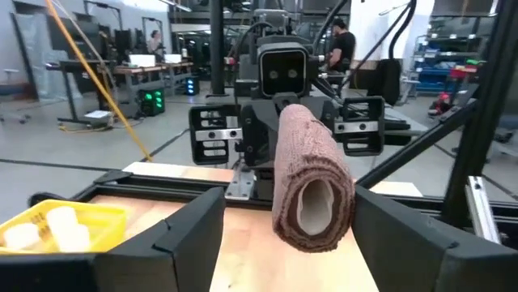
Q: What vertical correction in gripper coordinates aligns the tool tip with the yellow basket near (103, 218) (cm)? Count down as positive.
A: 19.7
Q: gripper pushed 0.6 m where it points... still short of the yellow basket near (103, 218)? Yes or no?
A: No.
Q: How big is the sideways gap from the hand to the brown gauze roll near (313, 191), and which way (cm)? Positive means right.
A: 1.1
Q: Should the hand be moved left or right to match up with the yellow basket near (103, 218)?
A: left
